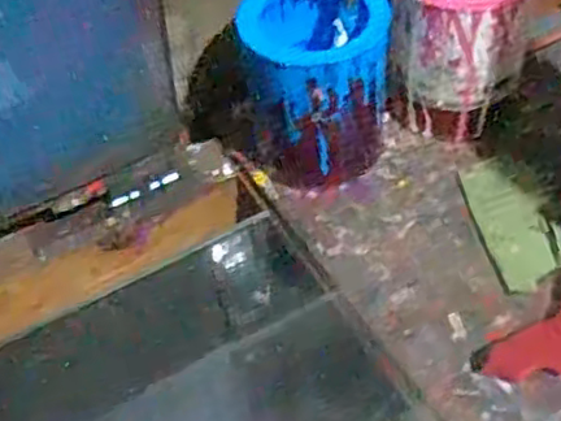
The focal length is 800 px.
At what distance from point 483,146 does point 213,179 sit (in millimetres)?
229

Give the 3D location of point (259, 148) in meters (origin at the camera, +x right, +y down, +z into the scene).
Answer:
(-0.018, -0.052, 0.666)

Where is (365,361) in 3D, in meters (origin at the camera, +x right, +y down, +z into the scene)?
(0.059, 0.105, 0.555)

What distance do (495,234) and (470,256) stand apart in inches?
1.17

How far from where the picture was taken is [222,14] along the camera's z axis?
67.0 centimetres

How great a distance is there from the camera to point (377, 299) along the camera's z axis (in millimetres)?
580

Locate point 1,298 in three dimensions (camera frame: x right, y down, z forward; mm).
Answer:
(-229, 72, 649)

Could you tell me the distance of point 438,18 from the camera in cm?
58.5

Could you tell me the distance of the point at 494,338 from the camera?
555 millimetres

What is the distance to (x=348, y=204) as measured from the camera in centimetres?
64.1

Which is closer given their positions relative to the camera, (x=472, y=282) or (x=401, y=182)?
(x=472, y=282)

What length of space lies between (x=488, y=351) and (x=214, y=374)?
0.622ft

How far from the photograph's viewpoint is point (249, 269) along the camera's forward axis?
627mm

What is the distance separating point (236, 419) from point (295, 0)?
30.7 centimetres

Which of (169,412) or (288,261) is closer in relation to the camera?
(169,412)

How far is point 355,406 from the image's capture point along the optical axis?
1.764 ft

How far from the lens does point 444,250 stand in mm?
603

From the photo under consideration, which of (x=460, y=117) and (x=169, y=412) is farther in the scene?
(x=460, y=117)

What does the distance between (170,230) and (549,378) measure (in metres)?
0.32

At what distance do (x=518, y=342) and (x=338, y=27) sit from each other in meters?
0.26

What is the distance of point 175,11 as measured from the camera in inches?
25.62
